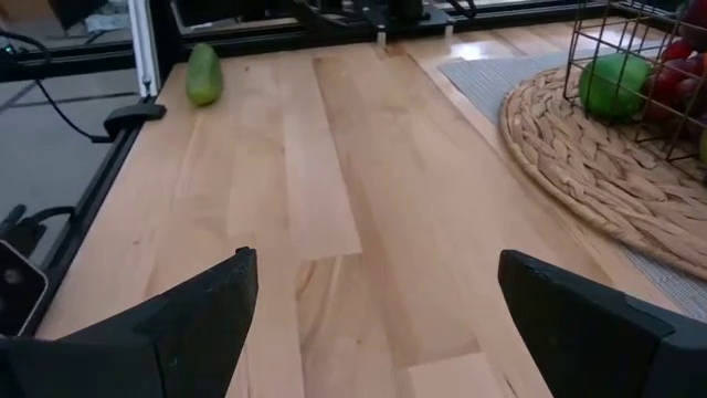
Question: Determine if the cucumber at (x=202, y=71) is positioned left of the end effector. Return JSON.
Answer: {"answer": true}

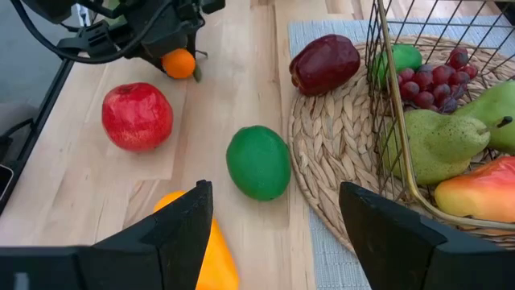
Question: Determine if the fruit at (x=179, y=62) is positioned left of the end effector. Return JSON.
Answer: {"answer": true}

